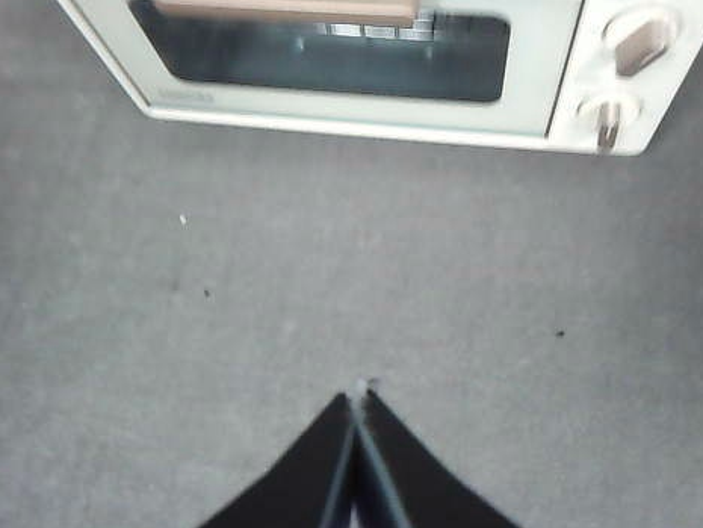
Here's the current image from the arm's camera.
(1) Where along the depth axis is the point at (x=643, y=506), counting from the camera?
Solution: ~0.408 metres.
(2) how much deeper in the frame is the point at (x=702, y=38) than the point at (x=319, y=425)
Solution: ~0.231 metres.
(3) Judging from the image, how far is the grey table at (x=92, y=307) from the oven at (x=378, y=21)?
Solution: ~0.295 metres.
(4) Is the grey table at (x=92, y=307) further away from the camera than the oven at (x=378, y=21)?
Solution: Yes.
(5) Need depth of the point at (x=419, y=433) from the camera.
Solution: ~0.438 metres.
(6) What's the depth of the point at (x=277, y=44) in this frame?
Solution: ~0.417 metres.
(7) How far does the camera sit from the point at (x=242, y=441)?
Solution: ~0.449 metres.
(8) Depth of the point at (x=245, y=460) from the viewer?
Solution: ~0.445 metres.
